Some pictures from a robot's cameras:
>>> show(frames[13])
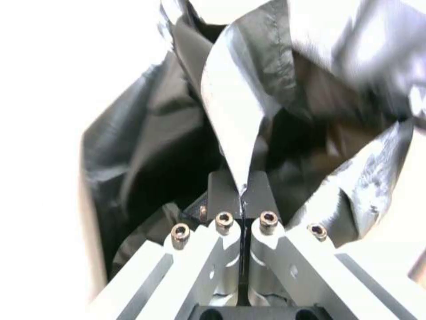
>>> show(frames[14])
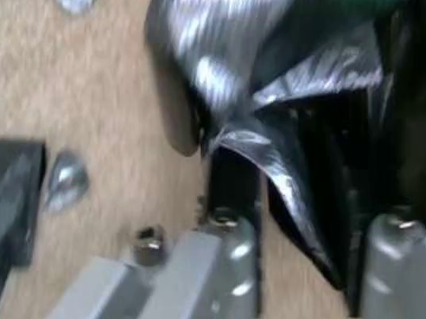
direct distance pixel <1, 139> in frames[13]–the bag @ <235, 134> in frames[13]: 25 cm
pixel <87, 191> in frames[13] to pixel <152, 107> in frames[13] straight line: 11 cm
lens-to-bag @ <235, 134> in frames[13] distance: 12 cm
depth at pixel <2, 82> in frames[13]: 22 cm
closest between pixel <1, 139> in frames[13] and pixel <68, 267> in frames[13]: pixel <1, 139> in frames[13]
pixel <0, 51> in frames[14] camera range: 44 cm
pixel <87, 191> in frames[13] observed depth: 26 cm
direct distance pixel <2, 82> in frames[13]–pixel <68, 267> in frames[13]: 16 cm
